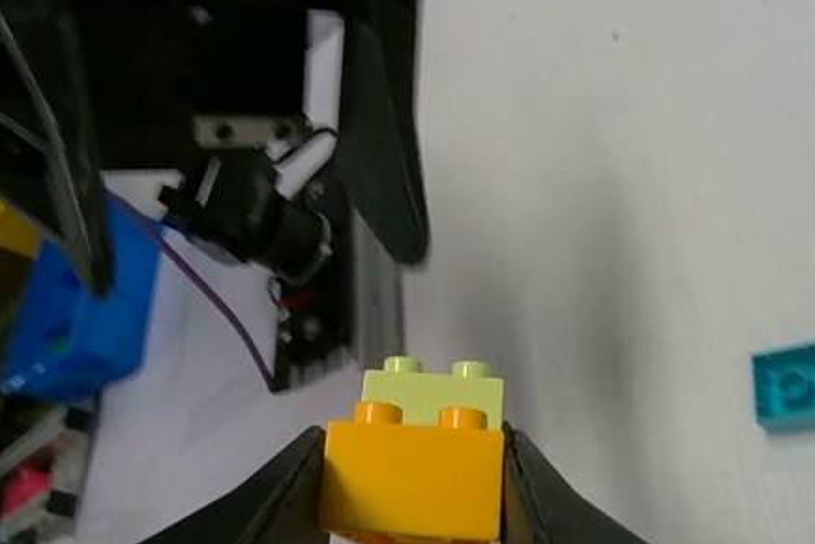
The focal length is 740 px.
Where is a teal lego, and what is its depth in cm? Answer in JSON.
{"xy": [797, 389], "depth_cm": 31.6}
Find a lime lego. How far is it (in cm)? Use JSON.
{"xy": [433, 385], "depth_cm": 16.3}
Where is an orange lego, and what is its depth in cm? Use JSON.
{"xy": [411, 486], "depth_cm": 12.7}
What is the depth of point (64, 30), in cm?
17.0
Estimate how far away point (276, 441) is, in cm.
60.7
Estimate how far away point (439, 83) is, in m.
0.62
